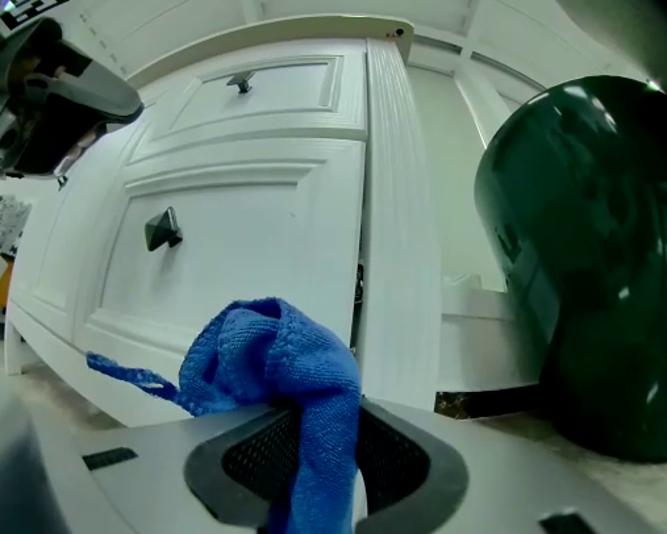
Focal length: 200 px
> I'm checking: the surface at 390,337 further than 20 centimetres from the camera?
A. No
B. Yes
A
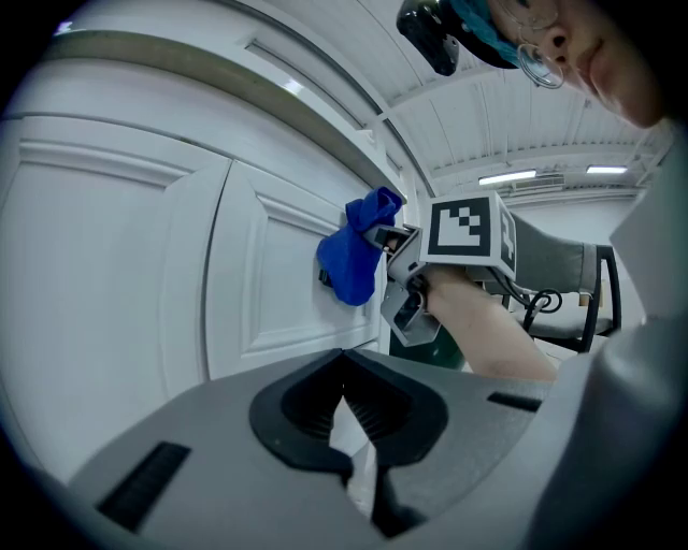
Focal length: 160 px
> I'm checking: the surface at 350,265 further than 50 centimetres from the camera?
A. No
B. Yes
A
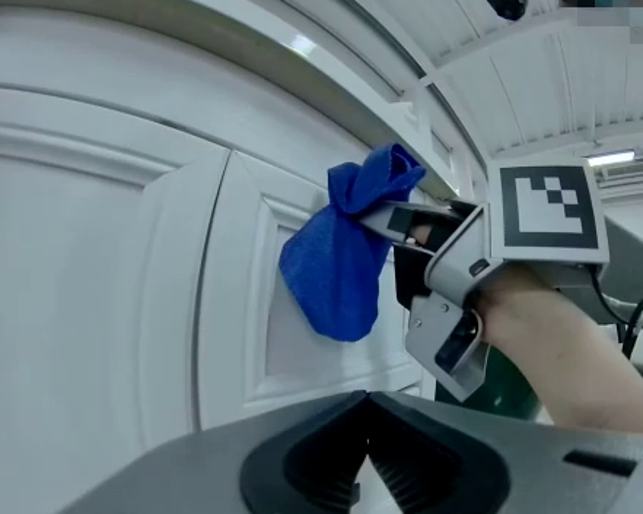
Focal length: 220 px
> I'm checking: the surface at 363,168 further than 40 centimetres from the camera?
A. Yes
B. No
B
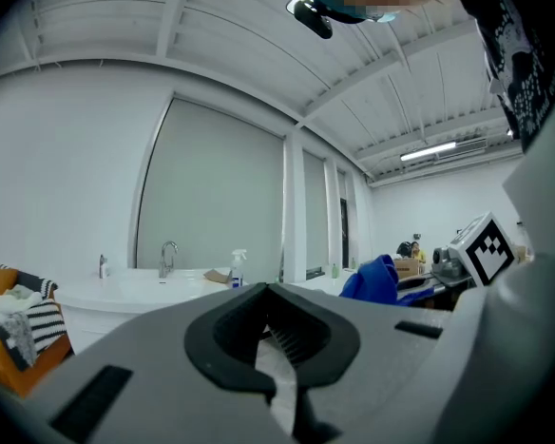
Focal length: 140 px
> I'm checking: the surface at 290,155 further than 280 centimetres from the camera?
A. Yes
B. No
B
